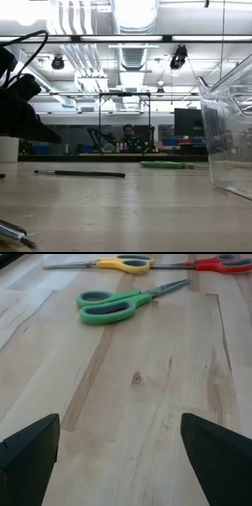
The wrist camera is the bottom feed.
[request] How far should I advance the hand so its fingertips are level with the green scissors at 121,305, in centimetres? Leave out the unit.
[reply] 20.3
